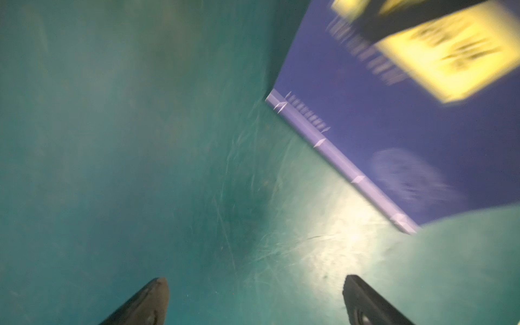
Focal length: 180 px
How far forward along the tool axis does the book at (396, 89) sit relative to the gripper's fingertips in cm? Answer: 4.6
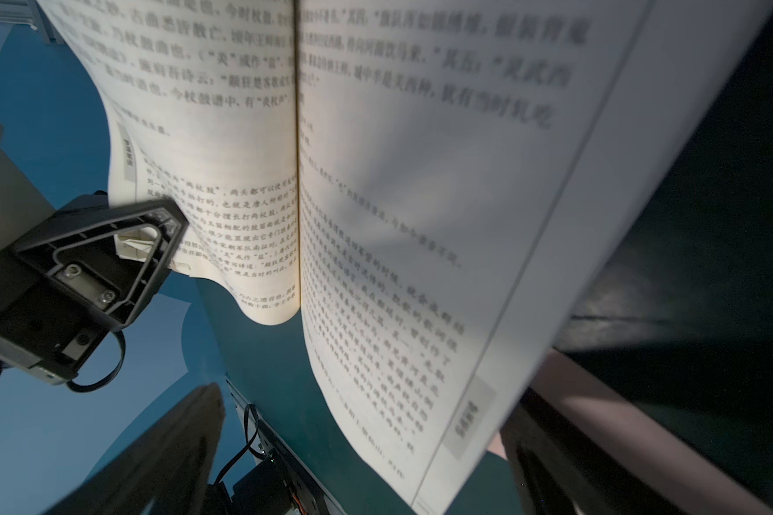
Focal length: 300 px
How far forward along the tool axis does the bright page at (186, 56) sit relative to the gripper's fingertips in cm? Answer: 3.6
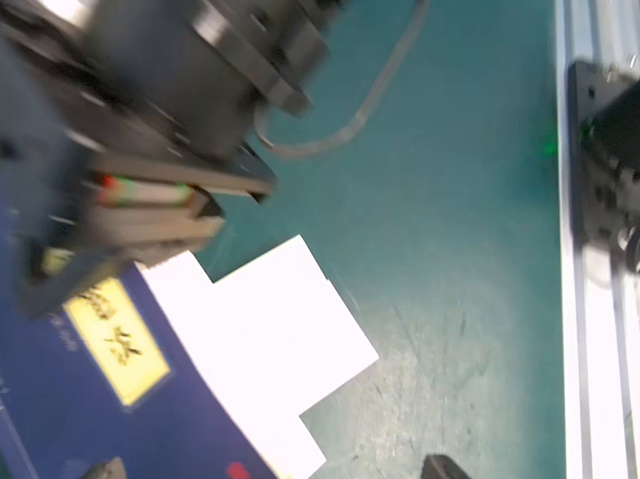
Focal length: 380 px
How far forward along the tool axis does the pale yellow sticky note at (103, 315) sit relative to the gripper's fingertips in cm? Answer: 6.1
